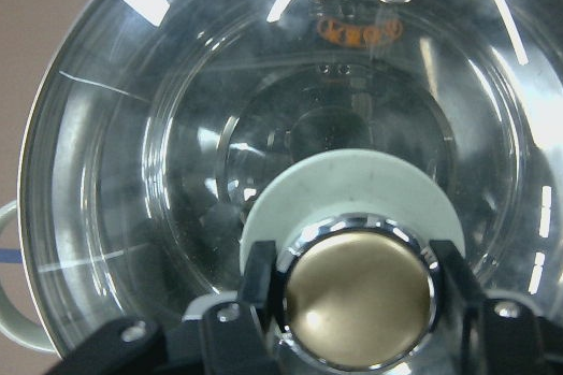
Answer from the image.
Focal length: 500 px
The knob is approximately 3.6cm in width.
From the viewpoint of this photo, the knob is 12.6cm away.
